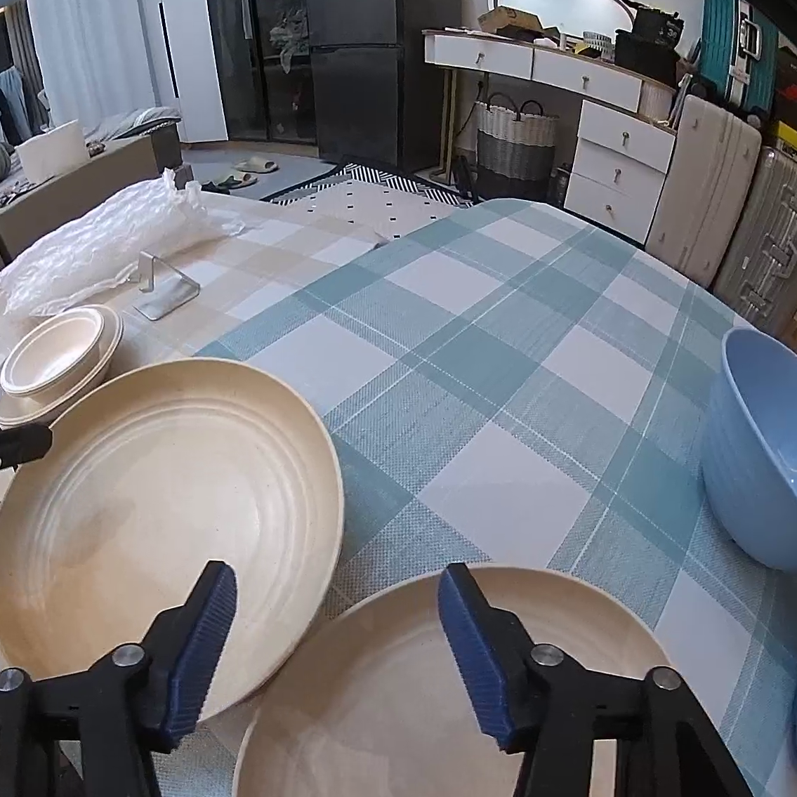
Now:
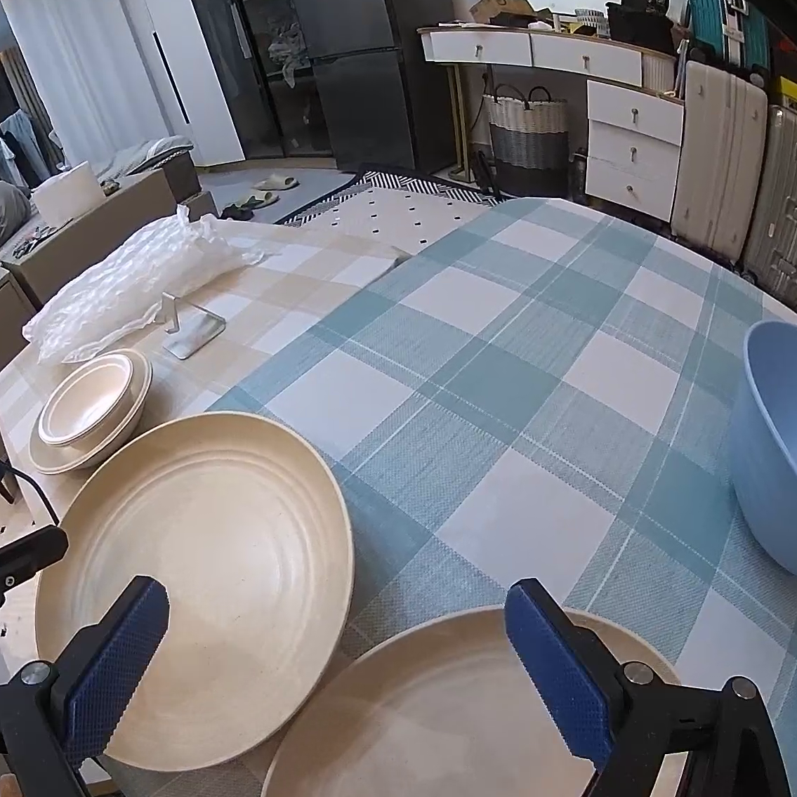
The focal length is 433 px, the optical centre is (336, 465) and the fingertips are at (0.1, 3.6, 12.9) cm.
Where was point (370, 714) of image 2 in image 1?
[351, 675]
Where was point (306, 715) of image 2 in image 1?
[286, 674]
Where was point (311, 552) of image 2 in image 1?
[293, 503]
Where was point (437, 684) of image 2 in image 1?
[417, 645]
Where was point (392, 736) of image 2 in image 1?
[371, 699]
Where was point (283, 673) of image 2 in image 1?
[260, 628]
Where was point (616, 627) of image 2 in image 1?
[600, 592]
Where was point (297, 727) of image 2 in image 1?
[276, 686]
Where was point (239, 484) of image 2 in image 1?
[217, 433]
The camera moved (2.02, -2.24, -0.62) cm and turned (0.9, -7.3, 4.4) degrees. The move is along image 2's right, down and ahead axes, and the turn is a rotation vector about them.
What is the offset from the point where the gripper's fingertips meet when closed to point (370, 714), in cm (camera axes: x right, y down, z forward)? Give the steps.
Match in image 1: (351, 675)
Lens distortion: significant, but it mostly cancels in the depth
Corrected for the turn = (351, 675) rotated by (-0.9, 7.3, -4.4) degrees = (424, 683)
Shift in x = 424 - 370 = 54 px
Pixels from centre = 424 - 336 = 88 px
Depth = (focal length * move right - pixels from centre * move ahead) / shift = (433 * 2.02 - 88 * (-0.62)) / 54 = (874.66 - (-54.56)) / 54 = 929.22 / 54 = 17.2 cm
Right of the camera ~ 1.5 cm
Down from the camera ~ 11.3 cm
From the fingertips = (right, down, depth) - fingertips = (1.5, 11.3, 17.2) - (0.1, 3.6, 12.9) = (1.4, 7.7, 4.3) cm
Is that point where the fingertips would close? no
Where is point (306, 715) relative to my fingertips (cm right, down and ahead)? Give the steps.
Match in image 1: (286, 674)
Lens distortion: significant, but it mostly cancels in the depth
Corrected for the turn = (286, 674) rotated by (-0.9, 7.3, -4.4) degrees = (358, 683)
Shift in x = 358 - 306 = 52 px
Pixels from centre = 358 - 336 = 22 px
Depth = (focal length * move right - pixels from centre * move ahead) / shift = (433 * 2.02 - 22 * (-0.62)) / 52 = (874.66 - (-13.64)) / 52 = 888.3 / 52 = 17.1 cm
Right of the camera ~ -1.3 cm
Down from the camera ~ 11.3 cm
From the fingertips = (right, down, depth) - fingertips = (-1.3, 11.3, 17.1) - (0.1, 3.6, 12.9) = (-1.4, 7.7, 4.2) cm
Is that point where the fingertips would close? no
